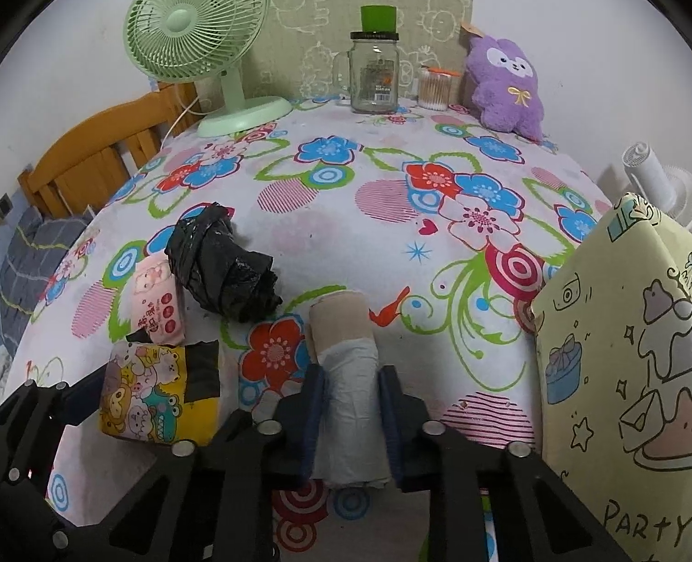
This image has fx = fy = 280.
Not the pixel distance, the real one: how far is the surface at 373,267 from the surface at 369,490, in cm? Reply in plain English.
I'd say 12.5 centimetres.
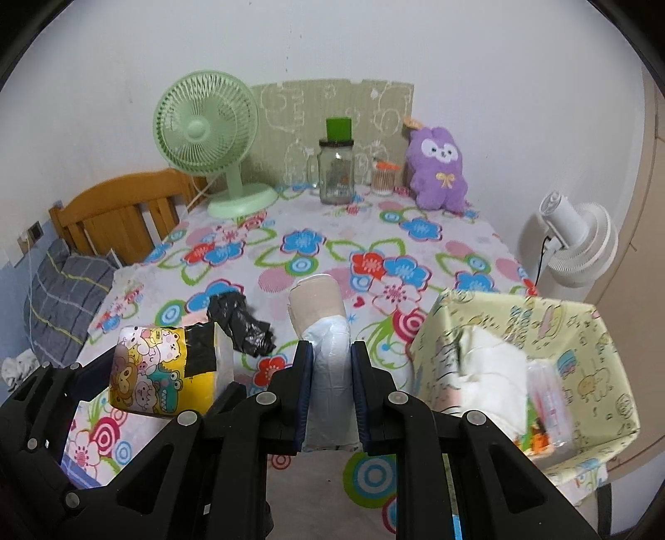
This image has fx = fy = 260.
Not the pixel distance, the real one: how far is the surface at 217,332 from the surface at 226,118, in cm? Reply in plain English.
I'd say 40.1 centimetres.
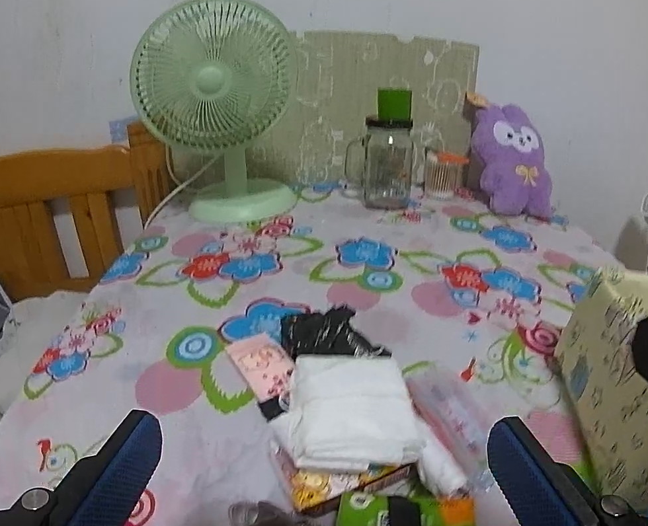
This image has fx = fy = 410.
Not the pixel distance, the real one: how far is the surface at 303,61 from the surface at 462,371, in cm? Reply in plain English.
I'd say 57.6 centimetres.
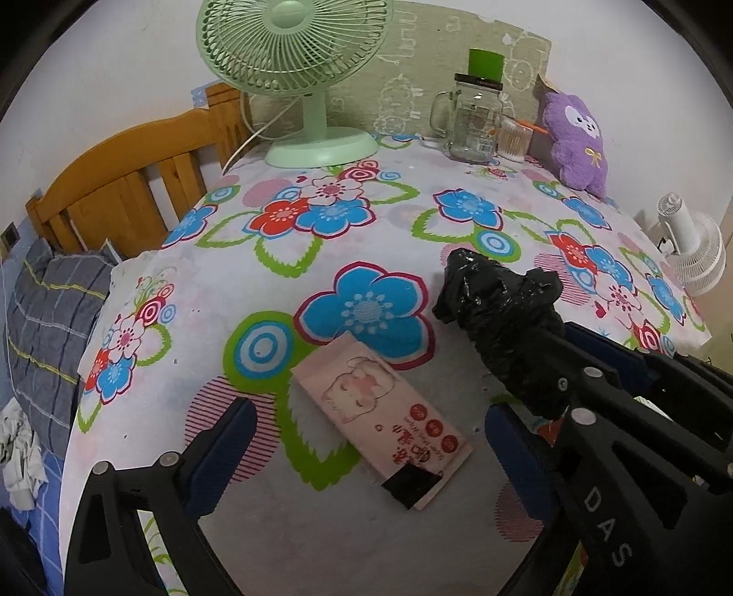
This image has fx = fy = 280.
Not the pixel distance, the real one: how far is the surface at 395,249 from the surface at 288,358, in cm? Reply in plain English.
I'd say 11.8 centimetres.
